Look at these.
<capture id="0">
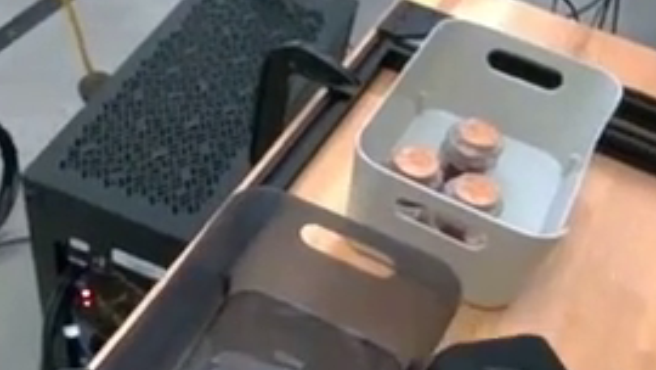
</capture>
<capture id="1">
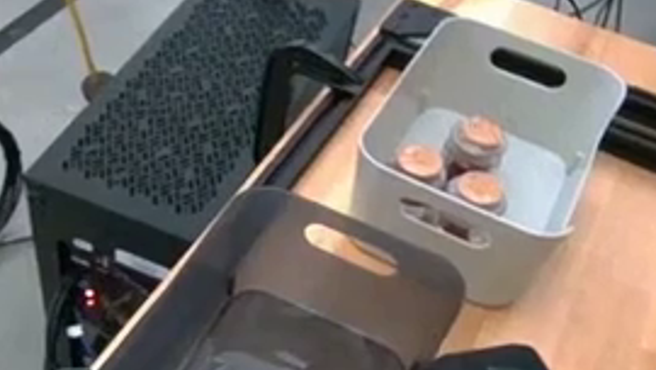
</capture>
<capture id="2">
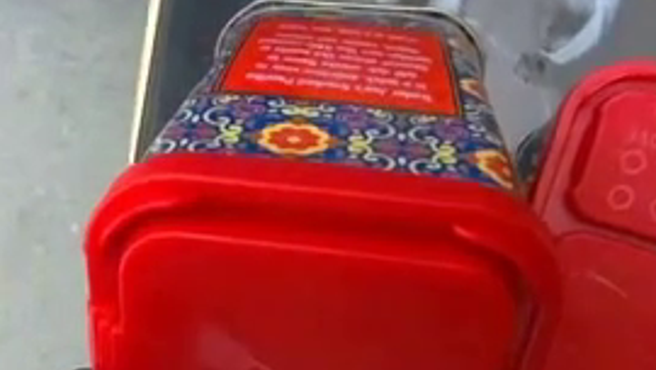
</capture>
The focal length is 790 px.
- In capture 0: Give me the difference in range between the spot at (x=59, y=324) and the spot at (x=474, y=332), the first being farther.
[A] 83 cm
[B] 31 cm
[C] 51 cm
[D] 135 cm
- [C]
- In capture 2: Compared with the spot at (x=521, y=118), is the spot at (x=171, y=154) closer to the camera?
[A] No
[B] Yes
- [B]
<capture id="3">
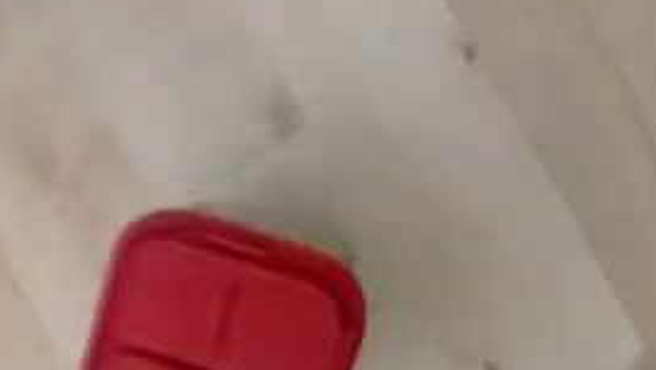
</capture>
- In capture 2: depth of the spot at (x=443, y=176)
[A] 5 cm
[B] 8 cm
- [B]
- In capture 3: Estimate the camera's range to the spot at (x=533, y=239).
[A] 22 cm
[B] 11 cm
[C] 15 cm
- [A]
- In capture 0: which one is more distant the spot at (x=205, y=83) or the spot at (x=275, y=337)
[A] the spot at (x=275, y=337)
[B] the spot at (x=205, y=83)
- [B]
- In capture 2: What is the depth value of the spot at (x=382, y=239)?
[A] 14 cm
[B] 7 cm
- [B]
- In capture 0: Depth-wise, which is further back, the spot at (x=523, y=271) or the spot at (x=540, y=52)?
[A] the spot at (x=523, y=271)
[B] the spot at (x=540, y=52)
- [B]
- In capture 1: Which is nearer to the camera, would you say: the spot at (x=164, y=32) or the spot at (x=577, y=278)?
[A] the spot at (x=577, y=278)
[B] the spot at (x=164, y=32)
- [A]
